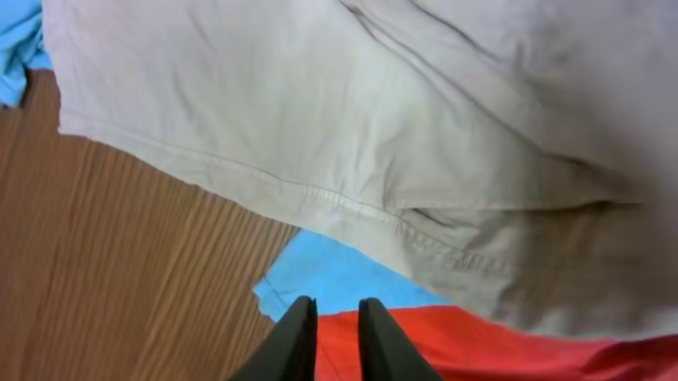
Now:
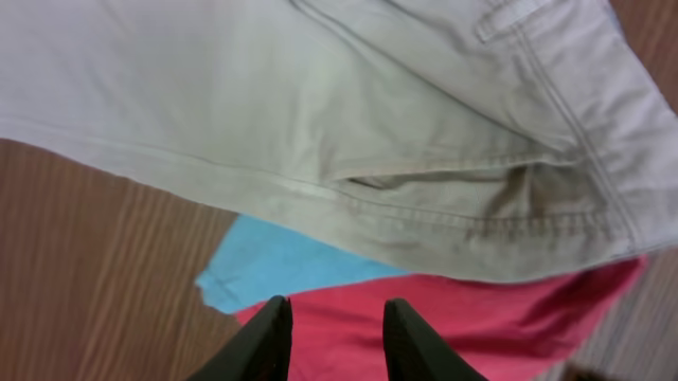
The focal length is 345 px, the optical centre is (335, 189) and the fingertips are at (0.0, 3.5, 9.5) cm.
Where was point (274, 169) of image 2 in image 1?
[339, 190]
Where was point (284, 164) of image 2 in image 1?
[349, 187]
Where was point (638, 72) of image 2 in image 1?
out of view
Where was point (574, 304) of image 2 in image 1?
[649, 358]
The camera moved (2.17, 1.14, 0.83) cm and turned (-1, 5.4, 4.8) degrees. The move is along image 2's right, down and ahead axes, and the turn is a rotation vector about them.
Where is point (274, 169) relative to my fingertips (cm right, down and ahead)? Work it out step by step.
Match in image 1: (339, 190)
Lens distortion: small
Corrected for the turn = (339, 190) rotated by (1, -5.4, -4.8) degrees = (306, 185)
Parallax in x = 306 - 274 = 32 px
Pixels from centre = 306 - 335 = -29 px
Depth = (focal length × move right - pixels from centre × move ahead) / parallax = (345 × 2.17 - (-29) × 0.83) / 32 = (748.65 - (-24.07)) / 32 = 772.72 / 32 = 24.1 cm
Right of the camera = (x - centre x) × depth / focal length = (274 - 335) × 24.1 / 345 = -4.3 cm
Down from the camera = (y - centre y) × depth / focal length = (169 - 189) × 24.1 / 345 = -1.4 cm
From the fingertips = (right, down, depth) - fingertips = (-4.3, -1.4, 24.1) - (0.0, 3.5, 9.5) = (-4.3, -4.9, 14.6) cm
Is that point where the fingertips would close? no
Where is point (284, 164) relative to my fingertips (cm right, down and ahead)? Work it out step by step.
Match in image 1: (349, 187)
Lens distortion: small
Corrected for the turn = (349, 187) rotated by (1, -5.4, -4.8) degrees = (316, 181)
Parallax in x = 316 - 284 = 32 px
Pixels from centre = 316 - 335 = -19 px
Depth = (focal length × move right - pixels from centre × move ahead) / parallax = (345 × 2.17 - (-19) × 0.83) / 32 = (748.65 - (-15.77)) / 32 = 764.42 / 32 = 23.9 cm
Right of the camera = (x - centre x) × depth / focal length = (284 - 335) × 23.9 / 345 = -3.5 cm
Down from the camera = (y - centre y) × depth / focal length = (164 - 189) × 23.9 / 345 = -1.7 cm
From the fingertips = (right, down, depth) - fingertips = (-3.5, -1.7, 23.9) - (0.0, 3.5, 9.5) = (-3.5, -5.2, 14.4) cm
Is that point where the fingertips would close? no
